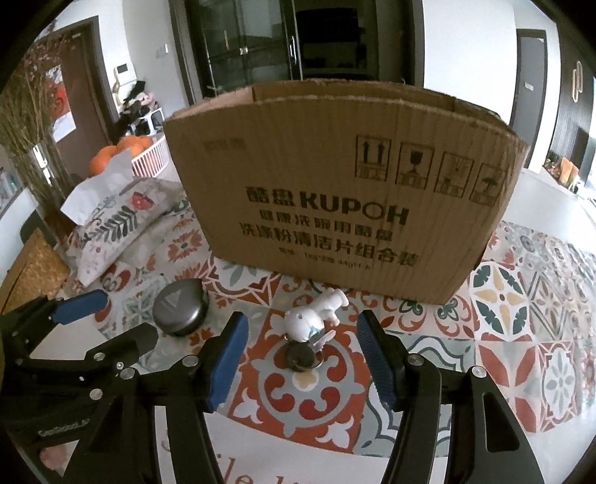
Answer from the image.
Give me the depth of the spot at 271,391.
(1) 21 cm
(2) 15 cm
2
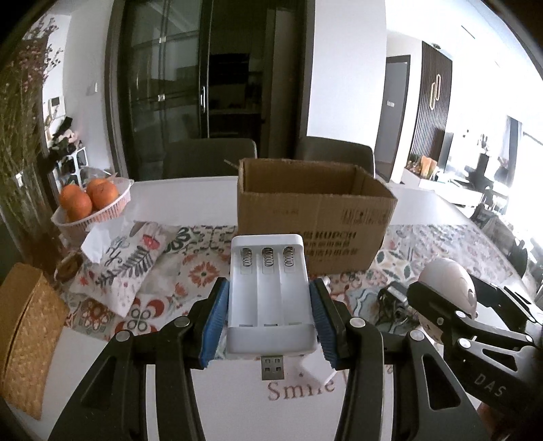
Give me the depth of the spot at 225,182.
(1) 30 cm
(2) 64 cm
2
